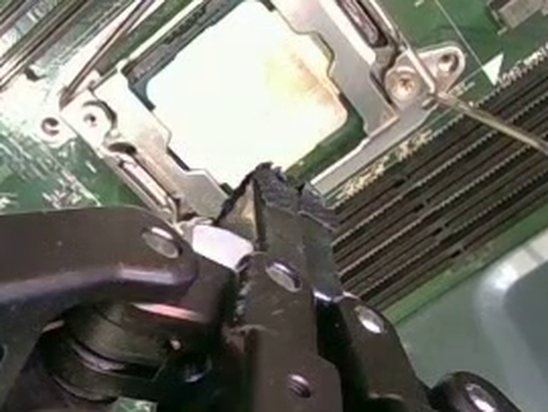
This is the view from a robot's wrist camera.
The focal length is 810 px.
**Question:** Please report the distance between the lens and point (459, 236). (Unit: mm) Just the number.
**Answer:** 245

**Question:** By what amount is point (463, 214) deeper than point (230, 366)? (Unit: mm) Just the number.
**Answer:** 143

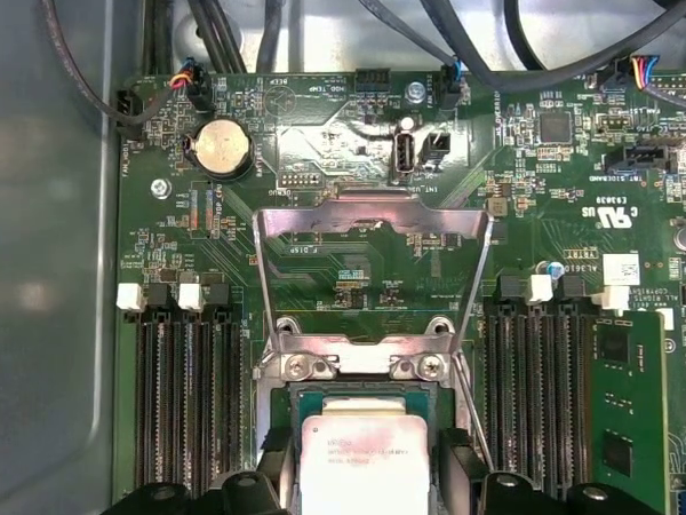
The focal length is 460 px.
**Question:** Please report the distance between the lens and the cpu cover at (369, 208). (Unit: mm) Just the number.
**Answer:** 166

**Question:** By what amount is point (153, 234) deeper than point (146, 514)? (Unit: mm) Just the number.
**Answer:** 73

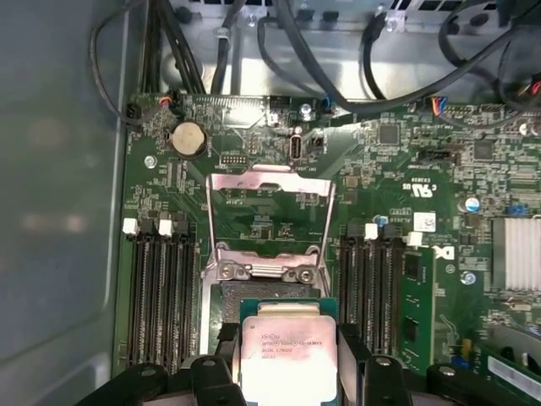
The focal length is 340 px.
**Question:** Please report the distance between the lens and point (367, 139). (Unit: mm) Just the number.
**Answer:** 206

**Question:** By what amount is point (240, 122) deeper than point (51, 260)? (Unit: mm) Just the number.
**Answer:** 62

